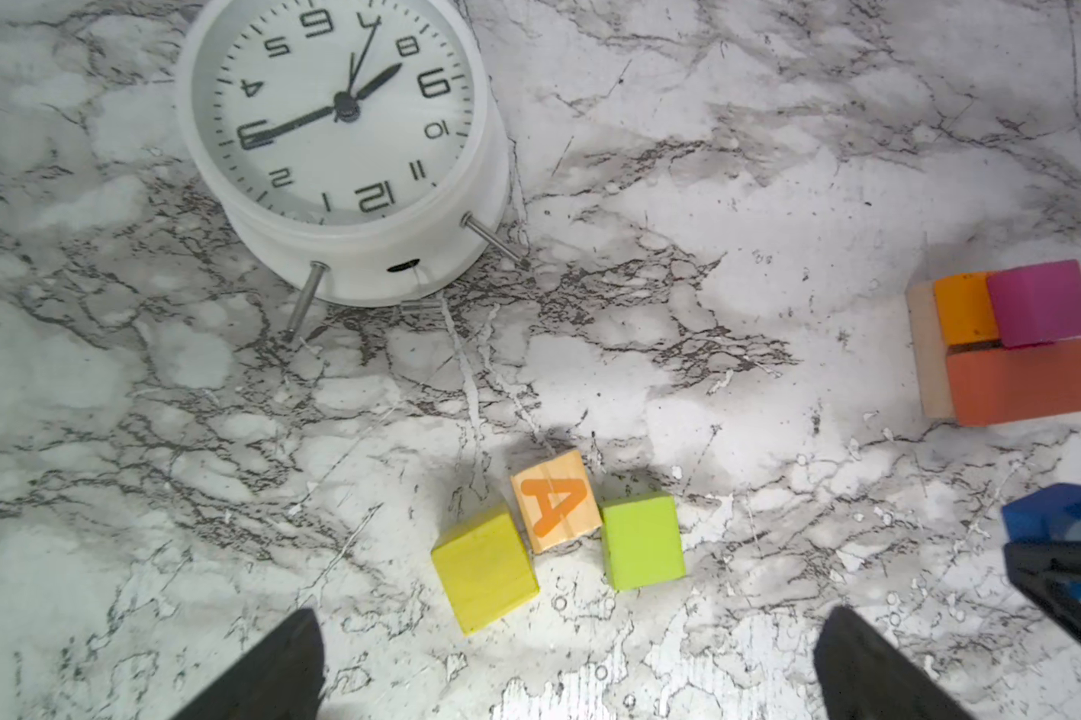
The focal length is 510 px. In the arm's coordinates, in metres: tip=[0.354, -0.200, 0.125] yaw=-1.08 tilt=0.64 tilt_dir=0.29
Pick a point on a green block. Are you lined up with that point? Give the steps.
Green block: at (639, 521)
Where the gripper would land if lowered straight down: (523, 543)
Gap right in the picture ≈ 0.048 m
Gap up in the picture ≈ 0.004 m
Picture right, in the arm's axes = (cos(yaw), sin(yaw)) = (cos(-1.08), sin(-1.08)) = (0.471, -0.882)
Picture up, in the arm's axes = (-sin(yaw), cos(yaw)) = (0.882, 0.471)
Move = gap right * picture right + gap up * picture up = 0.048 * (0.471, -0.882) + 0.004 * (0.882, 0.471) = (0.026, -0.040) m
New position = tip + move = (0.354, -0.200) + (0.026, -0.040) = (0.380, -0.240) m
Length of the move = sqrt(0.026^2 + (-0.040)^2) = 0.048 m
Lined up (within 0.02 m)? 0.048 >= 0.02, so no
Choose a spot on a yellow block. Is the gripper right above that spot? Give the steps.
Yellow block: at (481, 562)
Where the gripper would land if lowered straight down: (523, 543)
Gap right in the picture ≈ -0.014 m
Gap up in the picture ≈ -0.006 m
Picture right, in the arm's axes = (cos(yaw), sin(yaw)) = (cos(-1.08), sin(-1.08)) = (0.471, -0.882)
Picture up, in the arm's axes = (-sin(yaw), cos(yaw)) = (0.882, 0.471)
Move = gap right * picture right + gap up * picture up = -0.014 * (0.471, -0.882) + (-0.006) * (0.882, 0.471) = (-0.012, 0.010) m
New position = tip + move = (0.354, -0.200) + (-0.012, 0.010) = (0.342, -0.190) m
Length of the move = sqrt((-0.012)^2 + 0.010^2) = 0.016 m
Lined up (within 0.02 m)? 0.016 < 0.02, so yes
